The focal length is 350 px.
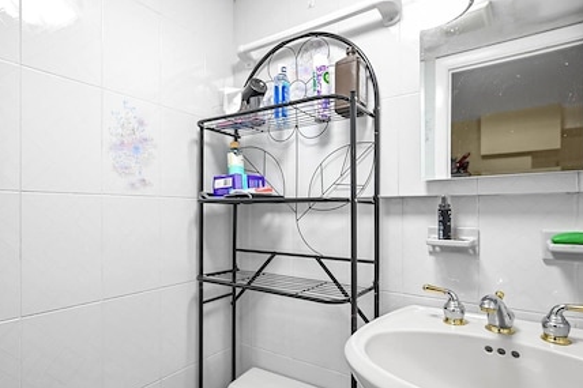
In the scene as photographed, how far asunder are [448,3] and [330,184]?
0.64 meters

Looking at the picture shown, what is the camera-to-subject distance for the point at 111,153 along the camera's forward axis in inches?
41.3

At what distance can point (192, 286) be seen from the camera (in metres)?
1.31

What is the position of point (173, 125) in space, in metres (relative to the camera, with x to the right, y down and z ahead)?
(-0.44, -0.24, 1.27)

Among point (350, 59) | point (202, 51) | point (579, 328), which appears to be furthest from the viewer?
point (202, 51)

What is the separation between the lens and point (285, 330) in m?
1.36

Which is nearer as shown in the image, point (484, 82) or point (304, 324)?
point (484, 82)

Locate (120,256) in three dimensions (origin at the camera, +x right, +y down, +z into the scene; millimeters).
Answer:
(-548, 201, 1057)

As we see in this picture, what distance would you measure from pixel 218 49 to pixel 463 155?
104 centimetres

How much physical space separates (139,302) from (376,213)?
842mm

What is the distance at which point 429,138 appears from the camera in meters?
1.13

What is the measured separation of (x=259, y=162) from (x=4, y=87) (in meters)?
0.88

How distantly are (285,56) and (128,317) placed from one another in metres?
1.14

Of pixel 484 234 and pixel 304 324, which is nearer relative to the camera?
pixel 484 234

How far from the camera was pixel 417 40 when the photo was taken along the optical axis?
118 centimetres

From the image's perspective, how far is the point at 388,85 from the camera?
4.02ft

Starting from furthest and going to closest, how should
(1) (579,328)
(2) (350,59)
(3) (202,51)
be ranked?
1. (3) (202,51)
2. (2) (350,59)
3. (1) (579,328)

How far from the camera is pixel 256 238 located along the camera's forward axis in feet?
4.80

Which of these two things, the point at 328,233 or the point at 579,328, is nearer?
the point at 579,328

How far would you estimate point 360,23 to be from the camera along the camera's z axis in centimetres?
128

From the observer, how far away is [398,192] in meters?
1.18

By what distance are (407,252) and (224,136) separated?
0.88m

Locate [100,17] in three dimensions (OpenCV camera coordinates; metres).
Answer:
(-0.58, -0.53, 1.05)
